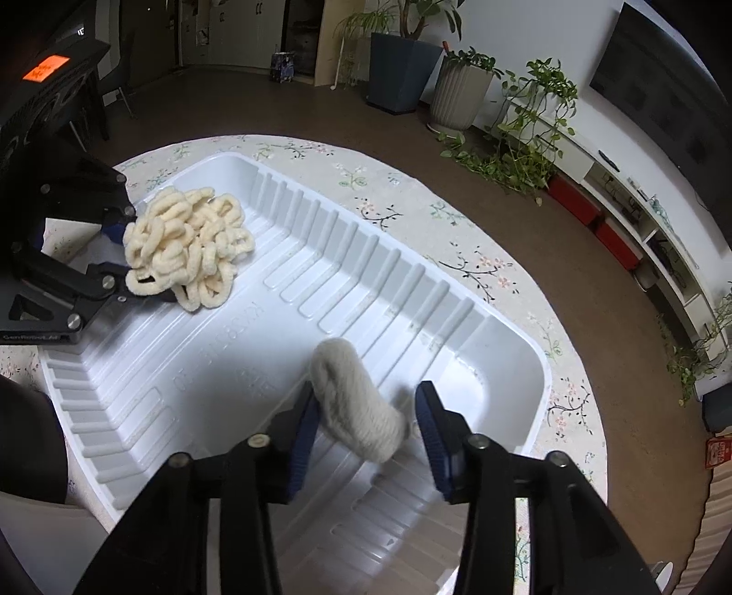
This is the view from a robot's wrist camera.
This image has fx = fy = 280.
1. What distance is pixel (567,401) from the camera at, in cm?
About 14.9 cm.
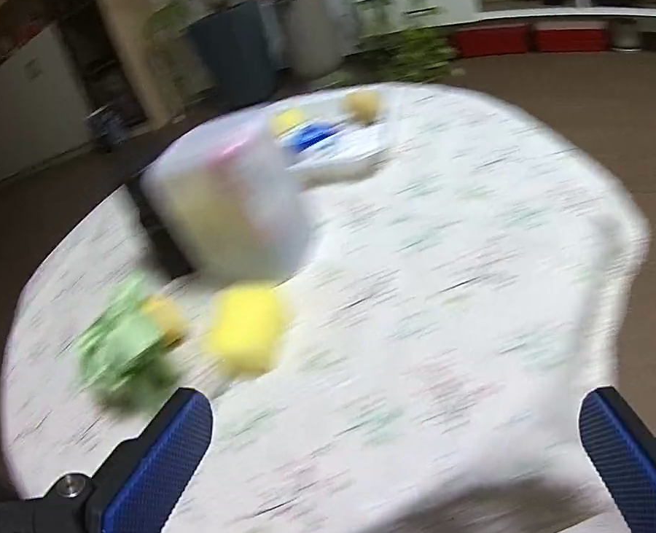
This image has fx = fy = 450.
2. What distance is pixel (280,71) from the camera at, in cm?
About 235.2 cm.
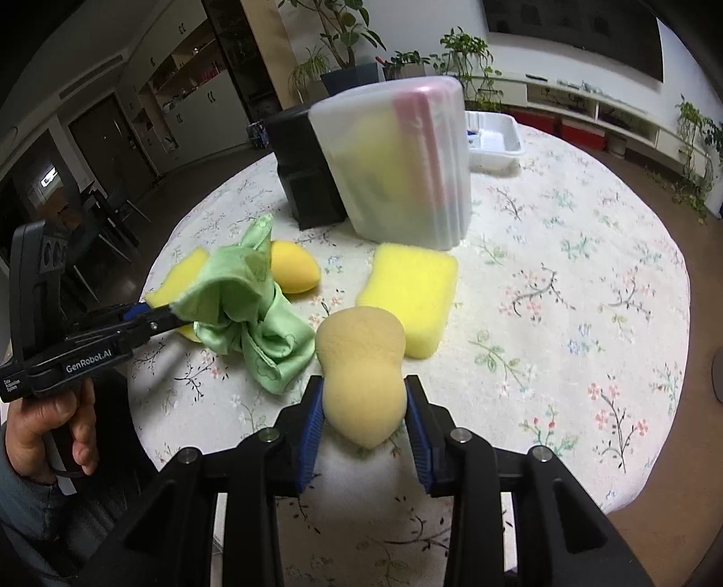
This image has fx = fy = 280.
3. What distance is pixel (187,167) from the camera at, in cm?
About 315.7 cm.
